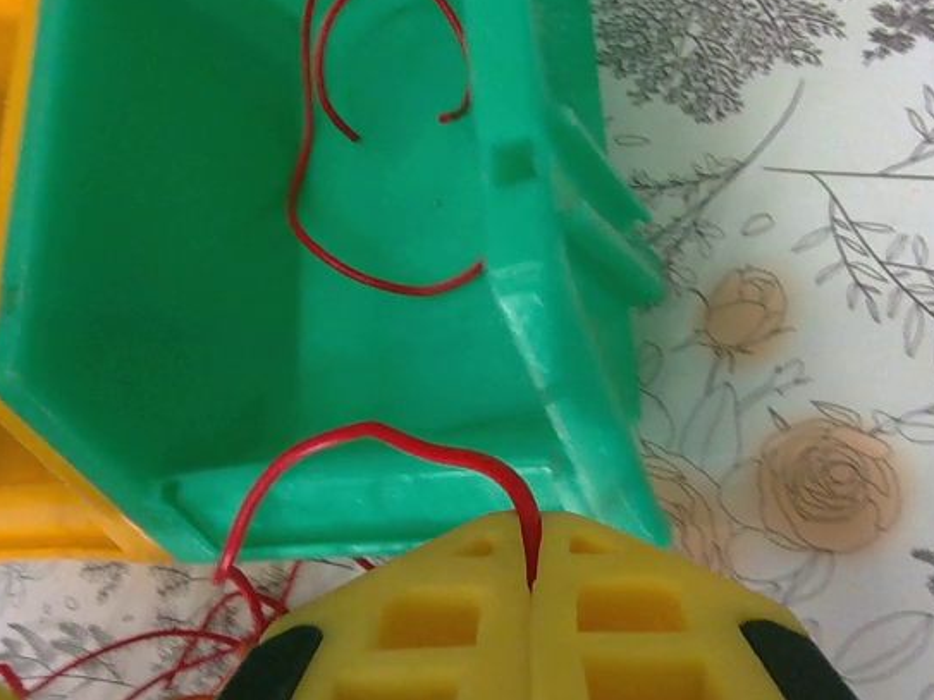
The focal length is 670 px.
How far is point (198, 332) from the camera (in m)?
0.17
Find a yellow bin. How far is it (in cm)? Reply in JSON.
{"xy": [31, 506], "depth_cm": 17.6}
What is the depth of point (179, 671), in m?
0.20
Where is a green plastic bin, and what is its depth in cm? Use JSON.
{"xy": [174, 343], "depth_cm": 16.0}
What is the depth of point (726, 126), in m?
0.16
